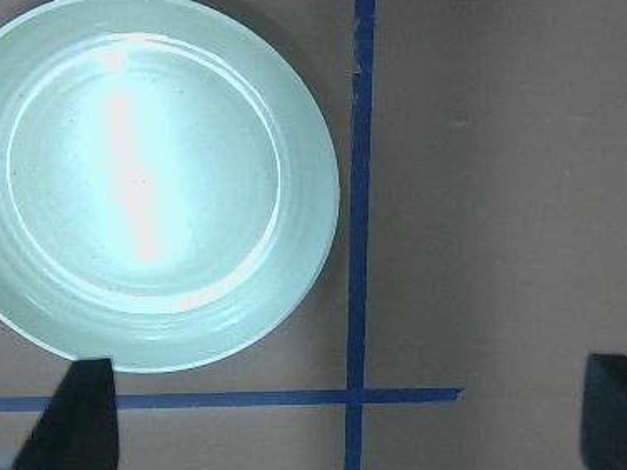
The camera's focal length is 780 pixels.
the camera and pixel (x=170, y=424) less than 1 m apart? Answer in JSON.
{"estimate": true}

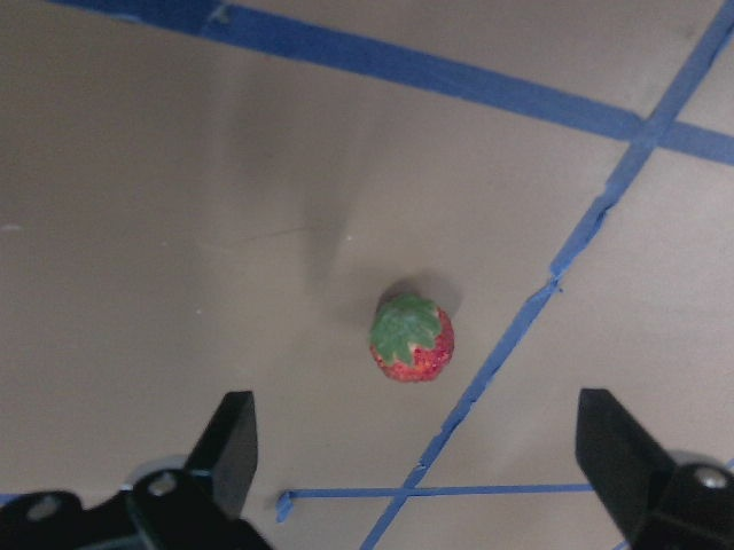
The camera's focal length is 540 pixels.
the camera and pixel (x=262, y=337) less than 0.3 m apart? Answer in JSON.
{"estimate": true}

